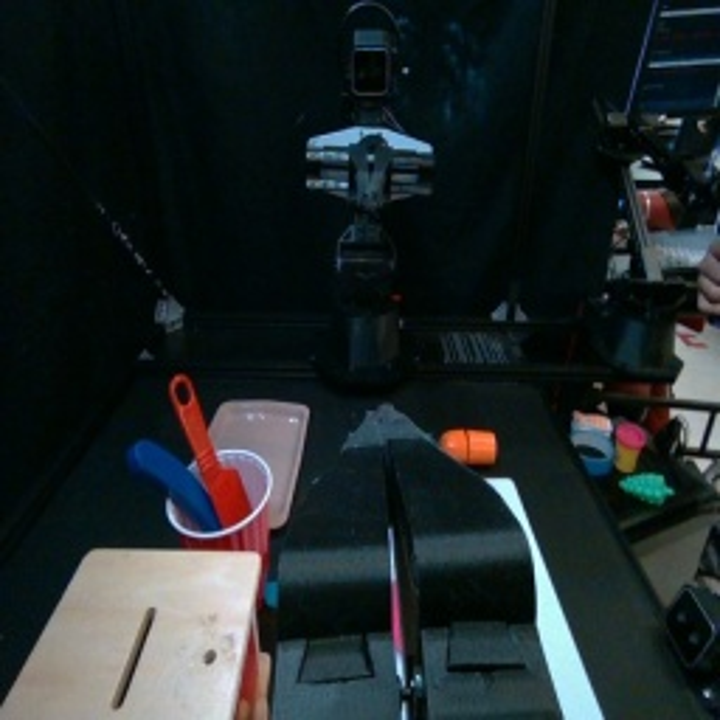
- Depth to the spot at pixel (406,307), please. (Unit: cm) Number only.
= 105.4
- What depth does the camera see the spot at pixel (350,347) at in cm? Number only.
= 74.1
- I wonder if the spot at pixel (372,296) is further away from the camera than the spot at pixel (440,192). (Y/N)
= N
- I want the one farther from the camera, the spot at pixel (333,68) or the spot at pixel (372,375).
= spot at pixel (333,68)
